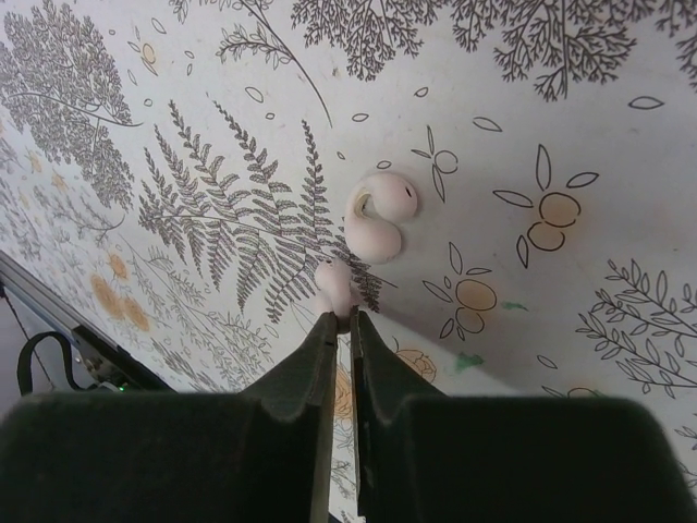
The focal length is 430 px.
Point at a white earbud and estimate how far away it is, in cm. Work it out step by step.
Location: (378, 223)
Edges: (360, 258), (394, 174)
Size in pixels = sqrt((394 - 360)^2 + (258 - 174)^2) = 91 px
True size ≈ 2.9 cm
Depth = focal length * true size / size in pixels = 430 * 2.9 / 91 = 13.7 cm
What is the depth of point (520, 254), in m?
0.117
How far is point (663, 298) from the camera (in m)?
0.100
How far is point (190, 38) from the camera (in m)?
0.153
